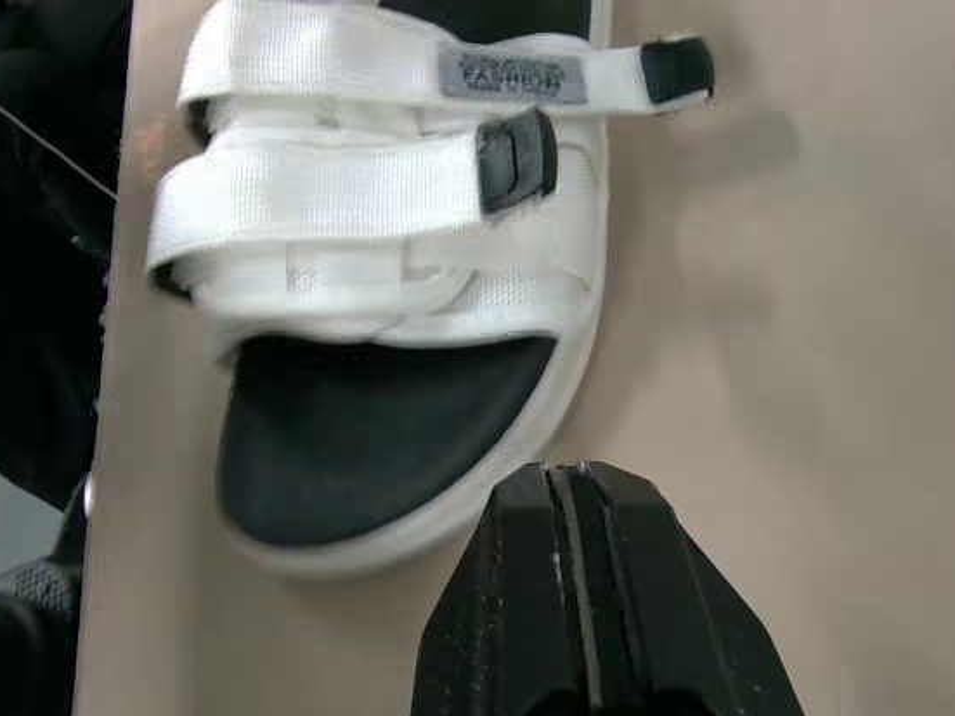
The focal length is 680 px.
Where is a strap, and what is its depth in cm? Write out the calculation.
Pixel: (363, 52)
Endpoints: (187, 60), (709, 54)
Span in pixels = sqrt((709 - 187)^2 + (60 - 54)^2) = 522 px
True span: about 12.1 cm
Distance from the camera = focal length * true span / span in pixels = 680 * 12.1 / 522 = 15.8 cm
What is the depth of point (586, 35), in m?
0.18
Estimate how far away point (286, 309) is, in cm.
15.0
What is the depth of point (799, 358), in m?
0.14
